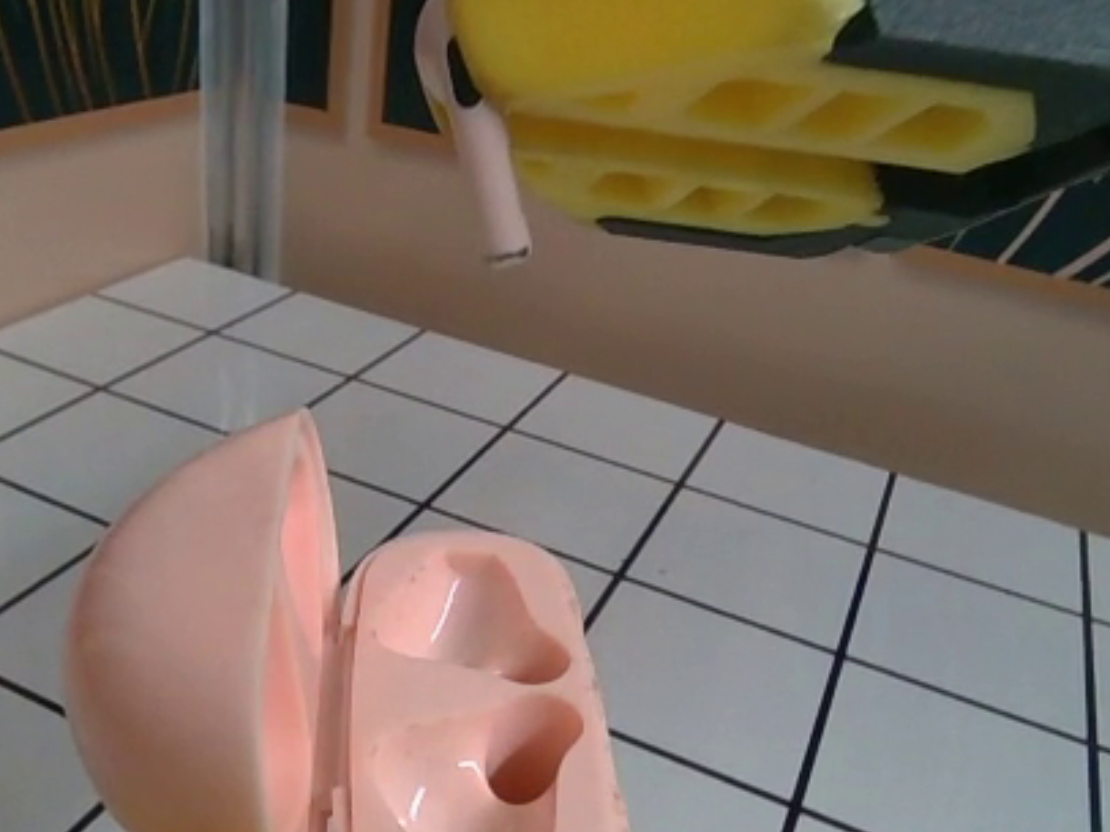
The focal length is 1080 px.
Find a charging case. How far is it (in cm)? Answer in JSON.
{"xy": [426, 762], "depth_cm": 8.2}
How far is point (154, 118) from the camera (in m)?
0.705
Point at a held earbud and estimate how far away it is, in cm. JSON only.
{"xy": [481, 162], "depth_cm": 11.8}
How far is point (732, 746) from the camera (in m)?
0.402
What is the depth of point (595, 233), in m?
0.696
